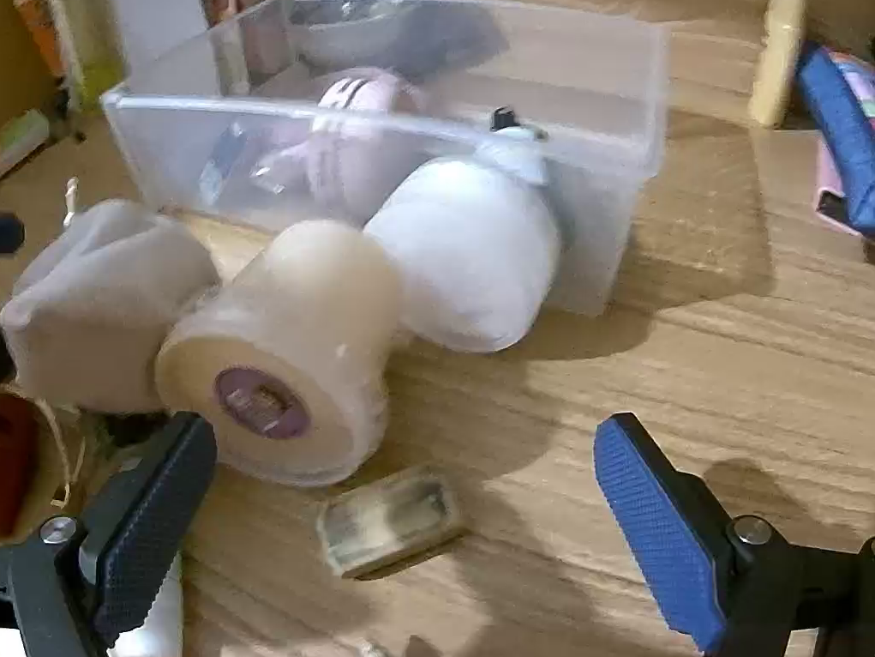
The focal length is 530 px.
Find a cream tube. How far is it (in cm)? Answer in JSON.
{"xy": [779, 53], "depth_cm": 25.5}
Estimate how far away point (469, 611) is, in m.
0.13
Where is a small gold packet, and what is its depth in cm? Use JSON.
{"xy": [394, 522], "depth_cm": 14.0}
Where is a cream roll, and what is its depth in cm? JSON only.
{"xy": [290, 362], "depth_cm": 12.7}
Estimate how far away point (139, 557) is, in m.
0.07
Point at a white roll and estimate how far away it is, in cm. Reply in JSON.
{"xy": [470, 260], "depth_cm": 16.4}
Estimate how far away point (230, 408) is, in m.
0.15
